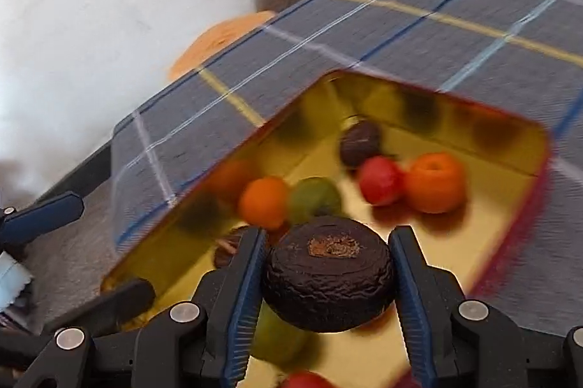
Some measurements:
If the dark brown fruit at <328, 277> and the orange at <434, 179> traded places, would the orange at <434, 179> then be on the left or right of the dark brown fruit at <328, 277> in the photo? -> left
If depth keying removed only the more distant of the dark brown fruit at <328, 277> and the orange at <434, 179>, would the orange at <434, 179> disappear from the picture? -> yes
From the camera's view, which side of the orange at <434, 179> should you push, right or left, to slide it away from the dark brown fruit at <328, 277>? -> left
Of the dark brown fruit at <328, 277> and the orange at <434, 179>, is the orange at <434, 179> the one that isn't nearer the camera? -> yes
